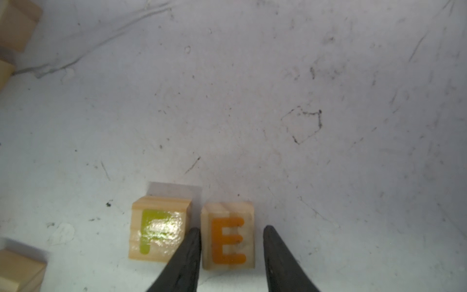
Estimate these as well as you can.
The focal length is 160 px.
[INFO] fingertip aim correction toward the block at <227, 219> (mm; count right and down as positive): (-2, -15)
